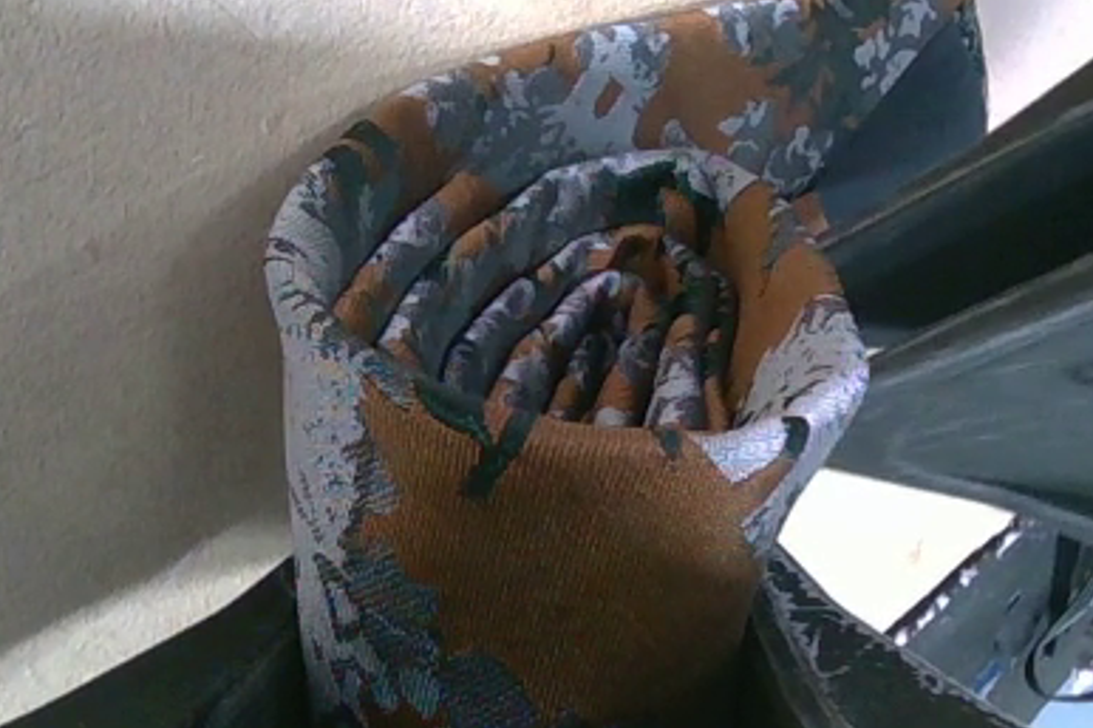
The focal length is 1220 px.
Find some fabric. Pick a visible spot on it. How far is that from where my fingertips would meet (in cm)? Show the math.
Where the fingertips would meet: at (551, 535), depth ~ 14.8 cm
Fabric: at (576, 352), depth ~ 13.2 cm
Forward = object depth - fingertip depth = 13.2 - 14.8 = -1.6 cm
Right of the fingertips ~ 0.3 cm
Down from the fingertips ~ -2.2 cm
Distance = sqrt(forward**2 + right**2 + down**2) = sqrt((-1.6)**2 + 0.3**2 + (-2.2)**2) = 2.7 cm
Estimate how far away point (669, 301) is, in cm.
13.6
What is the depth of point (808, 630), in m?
0.104
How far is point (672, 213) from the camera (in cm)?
14.3
